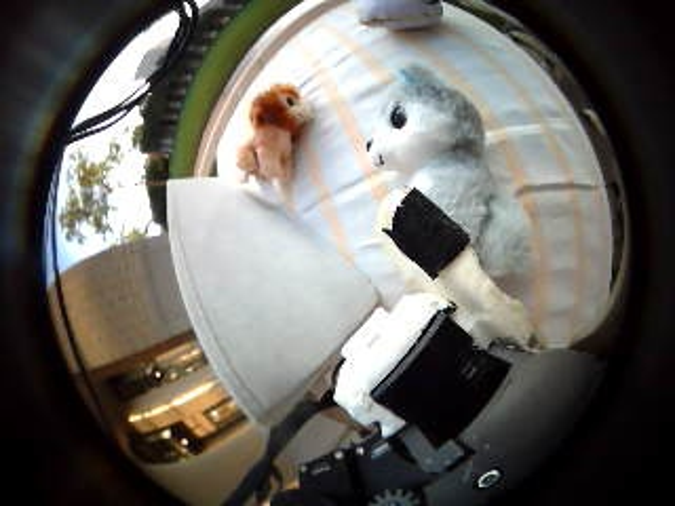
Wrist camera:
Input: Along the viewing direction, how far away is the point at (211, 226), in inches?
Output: 5.1
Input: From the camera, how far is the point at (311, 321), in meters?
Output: 0.110
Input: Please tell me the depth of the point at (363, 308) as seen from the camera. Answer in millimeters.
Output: 142
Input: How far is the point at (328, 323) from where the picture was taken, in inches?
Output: 4.5
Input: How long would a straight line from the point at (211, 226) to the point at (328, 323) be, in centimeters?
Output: 13.8
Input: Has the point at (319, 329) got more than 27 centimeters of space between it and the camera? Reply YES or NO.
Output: NO
